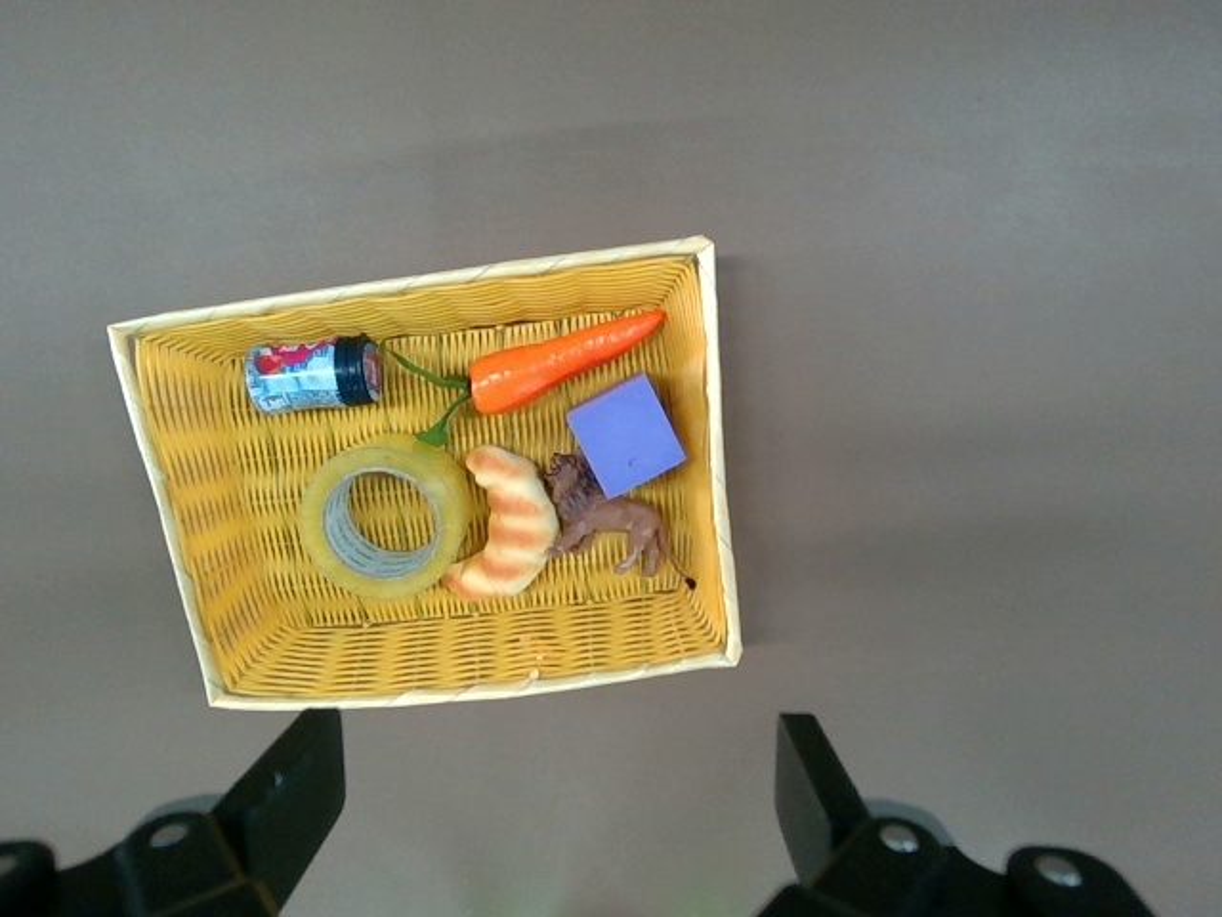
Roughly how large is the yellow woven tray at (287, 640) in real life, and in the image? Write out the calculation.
Physical span ≈ 38.2 cm
Endpoints: (164, 527), (721, 451)
Apparent span = √((721 - 164)² + (527 - 451)²) = 562 px
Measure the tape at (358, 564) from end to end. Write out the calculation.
Physical span ≈ 11.8 cm
Endpoints: (351, 591), (418, 439)
Apparent span = √((418 - 351)² + (591 - 439)²) = 166 px
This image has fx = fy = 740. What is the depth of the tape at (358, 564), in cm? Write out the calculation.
Depth = focal length × physical span / apparent span = 740 × 11.8 / 166 = 52.6 cm
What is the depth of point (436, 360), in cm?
53.3
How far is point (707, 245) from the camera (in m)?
0.461
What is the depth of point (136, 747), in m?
0.607
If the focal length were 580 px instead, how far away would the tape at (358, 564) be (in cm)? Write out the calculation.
Depth = focal length × physical span / apparent span = 580 × 11.8 / 166 = 41.2 cm
